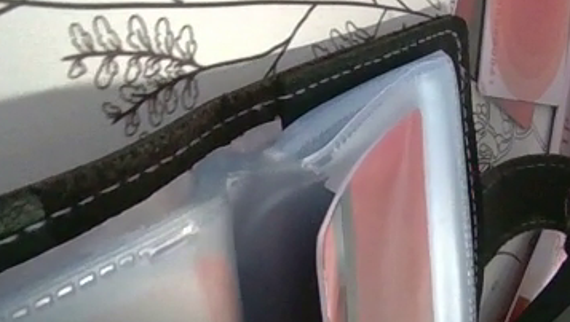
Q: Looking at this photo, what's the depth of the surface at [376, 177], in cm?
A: approximately 11.4 cm
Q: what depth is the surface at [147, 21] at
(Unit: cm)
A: approximately 8.3 cm
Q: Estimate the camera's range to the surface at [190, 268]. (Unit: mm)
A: approximately 88 mm
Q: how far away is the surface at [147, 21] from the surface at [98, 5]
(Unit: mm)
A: approximately 7 mm
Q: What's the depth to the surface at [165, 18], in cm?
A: approximately 8.4 cm
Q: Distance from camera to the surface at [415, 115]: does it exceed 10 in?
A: no
